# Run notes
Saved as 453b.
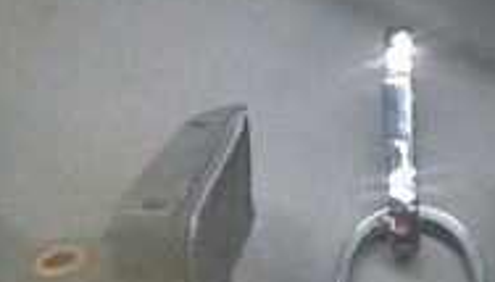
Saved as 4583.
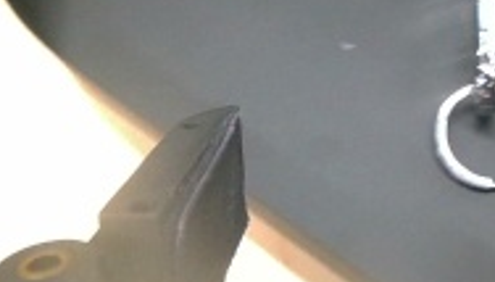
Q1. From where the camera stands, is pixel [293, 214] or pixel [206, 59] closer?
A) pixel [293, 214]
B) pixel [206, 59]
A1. A)

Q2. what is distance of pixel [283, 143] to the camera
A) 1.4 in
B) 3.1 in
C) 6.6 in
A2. C)

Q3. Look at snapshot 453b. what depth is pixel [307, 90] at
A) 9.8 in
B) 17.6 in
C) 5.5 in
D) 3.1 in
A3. C)

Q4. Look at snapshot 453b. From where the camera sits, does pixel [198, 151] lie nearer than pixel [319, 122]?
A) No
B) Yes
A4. B)

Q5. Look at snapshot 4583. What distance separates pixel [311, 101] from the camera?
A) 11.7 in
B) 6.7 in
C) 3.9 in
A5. B)

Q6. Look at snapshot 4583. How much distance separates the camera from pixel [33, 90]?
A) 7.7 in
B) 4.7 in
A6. A)

